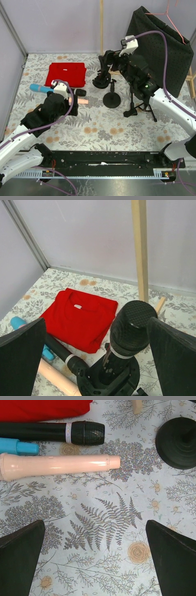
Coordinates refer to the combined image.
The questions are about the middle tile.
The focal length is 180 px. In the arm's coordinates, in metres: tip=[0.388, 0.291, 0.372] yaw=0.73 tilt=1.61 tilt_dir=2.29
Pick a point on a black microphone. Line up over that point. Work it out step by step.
Black microphone: at (131, 326)
Going straight down, the gripper lands at: (123, 383)
Offset right in the picture ≈ 0.028 m
Offset up in the picture ≈ 0.006 m
Picture right, in the arm's axes = (cos(yaw), sin(yaw)) = (cos(0.73), sin(0.73)) = (0.745, 0.667)
Picture up, in the arm's axes = (-sin(yaw), cos(yaw)) = (-0.667, 0.745)
Move = offset right × picture right + offset up × picture up = 0.028 × (0.745, 0.667) + 0.006 × (-0.667, 0.745) = (0.017, 0.023) m
Target = tip + move = (0.388, 0.291) + (0.017, 0.023) = (0.405, 0.314) m
Distance to move = √(0.017² + 0.023²) = 0.029 m
Already lined up (within 0.02 m)? 0.029 ≥ 0.02, so no
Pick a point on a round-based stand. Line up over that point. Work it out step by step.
Round-based stand: at (107, 377)
Going straight down, the gripper lands at: (123, 383)
Offset right in the picture ≈ -0.022 m
Offset up in the picture ≈ 0.006 m
Picture right, in the arm's axes = (cos(yaw), sin(yaw)) = (cos(0.73), sin(0.73)) = (0.745, 0.667)
Picture up, in the arm's axes = (-sin(yaw), cos(yaw)) = (-0.667, 0.745)
Move = offset right × picture right + offset up × picture up = -0.022 × (0.745, 0.667) + 0.006 × (-0.667, 0.745) = (-0.020, -0.010) m
Target = tip + move = (0.388, 0.291) + (-0.020, -0.010) = (0.368, 0.281) m
Distance to move = √((-0.020)² + (-0.010)²) = 0.022 m
Already lined up (within 0.02 m)? 0.022 ≥ 0.02, so no
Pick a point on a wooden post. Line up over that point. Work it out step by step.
Wooden post: at (139, 249)
Going straight down, the gripper lands at: (123, 383)
Offset right in the picture ≈ 0.061 m
Offset up in the picture ≈ 0.168 m
Picture right, in the arm's axes = (cos(yaw), sin(yaw)) = (cos(0.73), sin(0.73)) = (0.745, 0.667)
Picture up, in the arm's axes = (-sin(yaw), cos(yaw)) = (-0.667, 0.745)
Move = offset right × picture right + offset up × picture up = 0.061 × (0.745, 0.667) + 0.168 × (-0.667, 0.745) = (-0.067, 0.166) m
Target = tip + move = (0.388, 0.291) + (-0.067, 0.166) = (0.321, 0.457) m
Distance to move = √((-0.067)² + 0.166²) = 0.179 m
Already lined up (within 0.02 m)? 0.179 ≥ 0.02, so no
